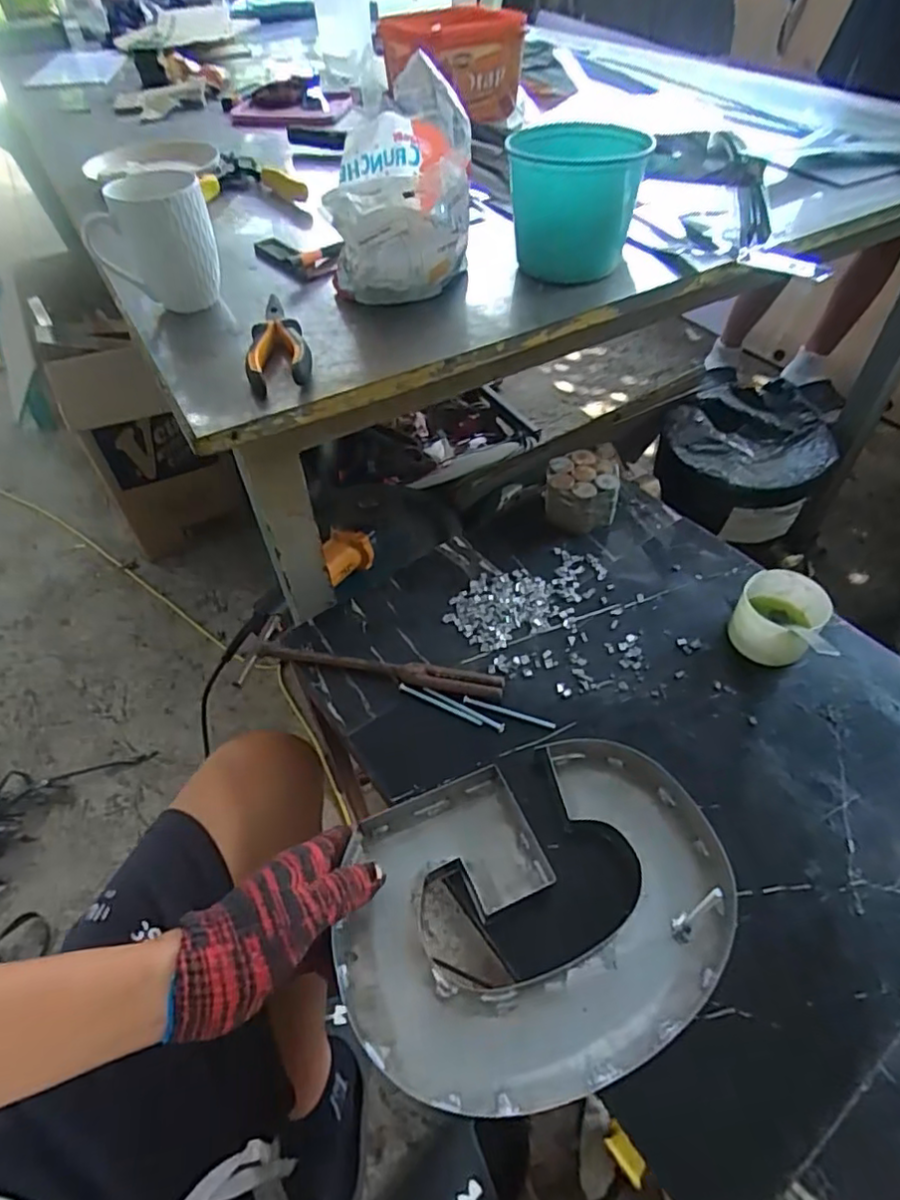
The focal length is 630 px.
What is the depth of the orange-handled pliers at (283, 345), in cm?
55.3
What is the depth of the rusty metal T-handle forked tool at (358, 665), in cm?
54.2
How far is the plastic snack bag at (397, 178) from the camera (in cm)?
55.9
